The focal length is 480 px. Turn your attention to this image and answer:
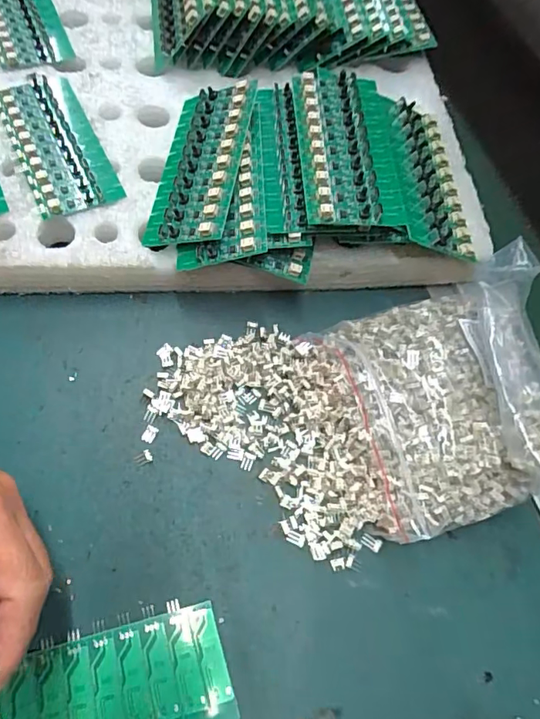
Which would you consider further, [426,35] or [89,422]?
[426,35]

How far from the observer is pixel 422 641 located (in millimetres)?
286

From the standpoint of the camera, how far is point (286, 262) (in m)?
0.339

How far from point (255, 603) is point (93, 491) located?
0.117m

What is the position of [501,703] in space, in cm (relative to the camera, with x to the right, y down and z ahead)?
(12.4, 18.9, 28.0)

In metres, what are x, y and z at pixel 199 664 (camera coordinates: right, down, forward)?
(-0.039, 0.163, 0.247)

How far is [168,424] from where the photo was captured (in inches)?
12.15

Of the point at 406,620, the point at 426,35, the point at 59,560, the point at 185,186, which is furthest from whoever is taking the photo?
the point at 426,35

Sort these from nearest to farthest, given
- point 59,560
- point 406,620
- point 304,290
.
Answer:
point 59,560
point 406,620
point 304,290

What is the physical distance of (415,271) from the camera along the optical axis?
37.6cm

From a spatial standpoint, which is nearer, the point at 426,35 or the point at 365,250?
the point at 365,250

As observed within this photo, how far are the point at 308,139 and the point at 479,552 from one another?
290 millimetres

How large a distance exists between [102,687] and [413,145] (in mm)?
408

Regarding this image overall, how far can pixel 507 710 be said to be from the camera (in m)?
0.279

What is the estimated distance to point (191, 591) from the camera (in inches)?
10.57

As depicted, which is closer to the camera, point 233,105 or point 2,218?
point 2,218

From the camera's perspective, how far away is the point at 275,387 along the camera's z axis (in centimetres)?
32.8

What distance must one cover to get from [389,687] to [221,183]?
0.320m

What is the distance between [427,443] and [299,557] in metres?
0.104

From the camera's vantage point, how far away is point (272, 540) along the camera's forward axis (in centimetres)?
29.0

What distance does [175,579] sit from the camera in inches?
10.62

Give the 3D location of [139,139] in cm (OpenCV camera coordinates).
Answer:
(-10.5, -17.2, 36.9)

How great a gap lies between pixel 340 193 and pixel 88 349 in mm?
199
